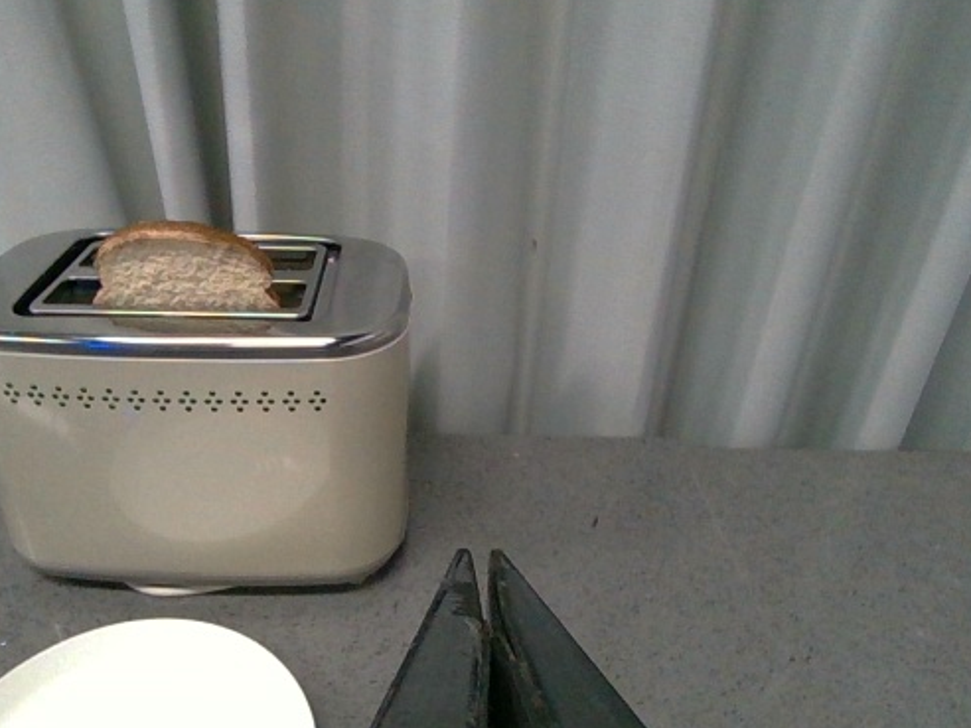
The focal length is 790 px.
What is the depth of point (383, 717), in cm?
7.0
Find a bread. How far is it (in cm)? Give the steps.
Pixel: (182, 269)
Opposite edges: (95, 266), (271, 266)
Apparent span = 271 − 95 = 176 px
True span ≈ 9.3 cm
Distance = focal length × true span ÷ apparent span = 790 × 9.3 ÷ 176 = 41.7 cm
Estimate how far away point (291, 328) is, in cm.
39.9
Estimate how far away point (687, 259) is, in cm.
59.0
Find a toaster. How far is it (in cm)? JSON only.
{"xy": [186, 446], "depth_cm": 42.0}
